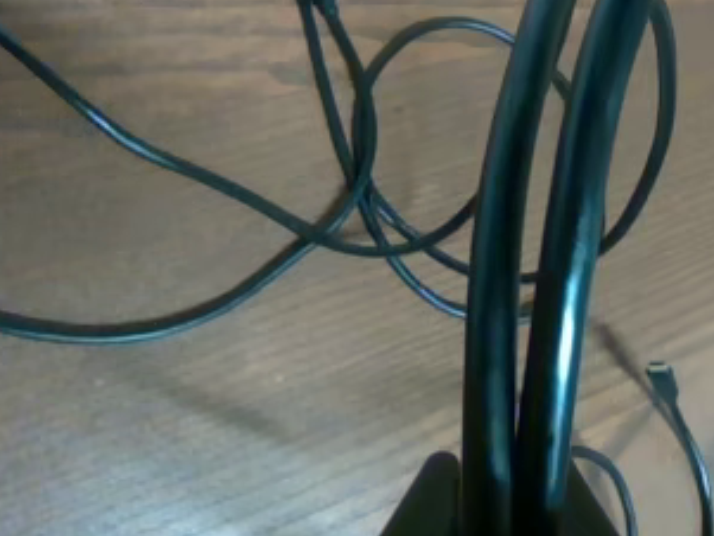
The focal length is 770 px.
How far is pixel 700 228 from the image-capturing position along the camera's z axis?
0.380 meters

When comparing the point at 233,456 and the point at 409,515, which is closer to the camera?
the point at 409,515

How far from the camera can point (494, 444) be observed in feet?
0.259

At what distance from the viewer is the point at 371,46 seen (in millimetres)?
335

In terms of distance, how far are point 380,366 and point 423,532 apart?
9.40 inches

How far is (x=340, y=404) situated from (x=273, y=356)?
3.1cm

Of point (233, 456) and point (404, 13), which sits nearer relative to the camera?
point (233, 456)

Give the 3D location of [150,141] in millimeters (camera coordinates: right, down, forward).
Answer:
(-74, -47, 298)

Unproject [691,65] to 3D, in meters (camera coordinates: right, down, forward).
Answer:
(0.185, -0.113, 0.399)

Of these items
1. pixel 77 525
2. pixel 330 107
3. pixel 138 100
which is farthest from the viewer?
pixel 330 107

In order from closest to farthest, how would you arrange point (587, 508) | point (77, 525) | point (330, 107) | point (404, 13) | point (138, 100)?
point (587, 508) → point (77, 525) → point (138, 100) → point (330, 107) → point (404, 13)

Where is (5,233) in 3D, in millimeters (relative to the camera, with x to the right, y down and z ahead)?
(-113, -12, 278)

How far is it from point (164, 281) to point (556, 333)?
0.755 feet

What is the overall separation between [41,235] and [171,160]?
5.0cm

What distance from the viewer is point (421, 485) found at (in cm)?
8.4

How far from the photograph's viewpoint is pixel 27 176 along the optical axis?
283 millimetres

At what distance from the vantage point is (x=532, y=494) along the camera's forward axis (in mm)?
78

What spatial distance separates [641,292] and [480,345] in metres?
0.306

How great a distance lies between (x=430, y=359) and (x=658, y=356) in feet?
0.396

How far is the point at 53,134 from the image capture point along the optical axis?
0.288m

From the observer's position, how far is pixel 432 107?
0.340 meters

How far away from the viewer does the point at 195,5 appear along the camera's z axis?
0.313 m

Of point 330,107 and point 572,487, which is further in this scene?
point 330,107
